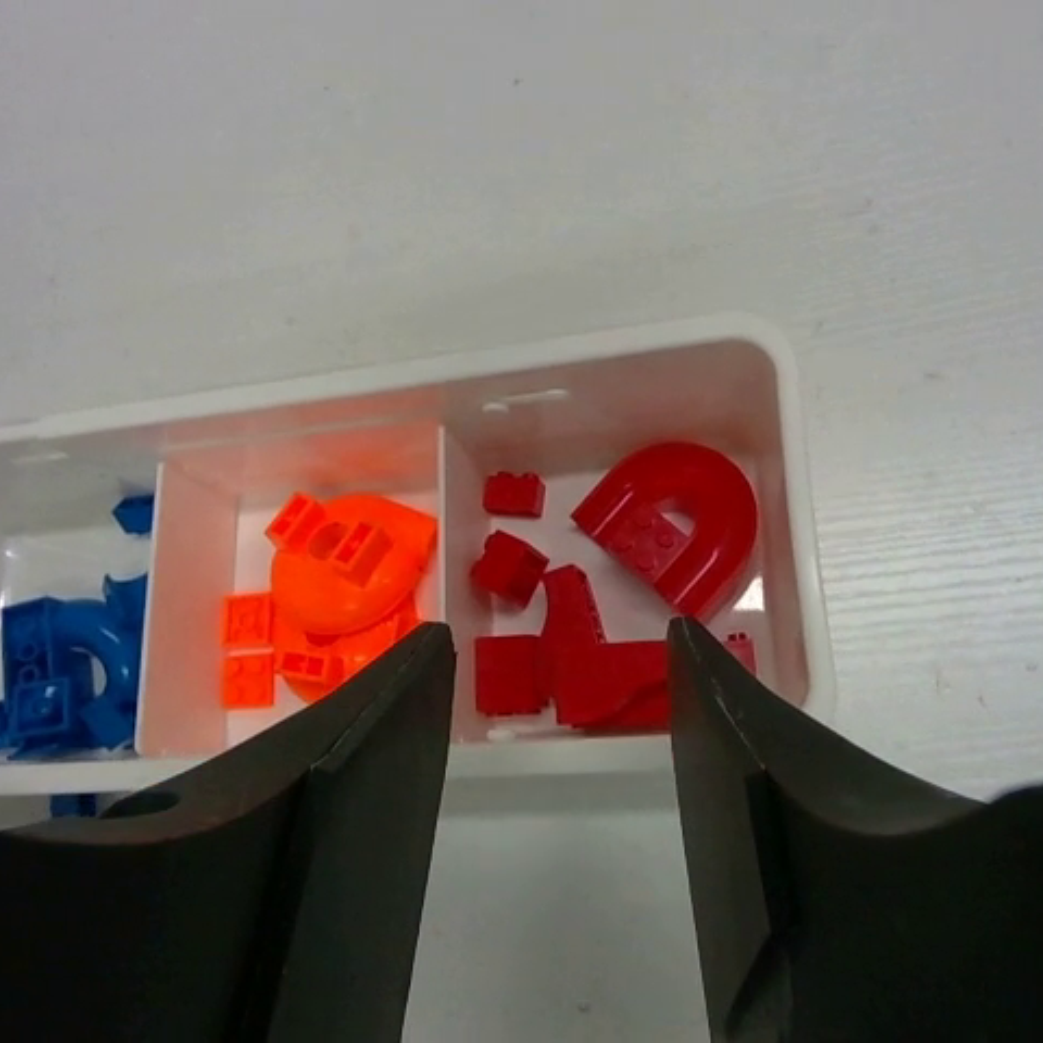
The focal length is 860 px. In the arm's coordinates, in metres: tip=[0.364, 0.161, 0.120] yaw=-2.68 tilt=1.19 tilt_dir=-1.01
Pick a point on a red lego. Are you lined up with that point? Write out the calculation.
Red lego: at (509, 494)
Where the gripper would land if lowered vertically: (640, 689)
Gap right in the image ≈ -0.037 m
Gap up in the image ≈ 0.058 m
Image right, in the arm's axes = (cos(yaw), sin(yaw)) = (cos(-2.68), sin(-2.68)) = (-0.895, -0.445)
Image up, in the arm's axes = (-sin(yaw), cos(yaw)) = (0.445, -0.895)
Move = gap right × image right + gap up × image up = -0.037 × (-0.895, -0.445) + 0.058 × (0.445, -0.895) = (0.059, -0.035) m
New position = tip + move = (0.364, 0.161) + (0.059, -0.035) = (0.423, 0.126) m
Distance to move = √(0.059² + (-0.035)²) = 0.069 m
Lined up (within 0.02 m)? 0.069 ≥ 0.02, so no
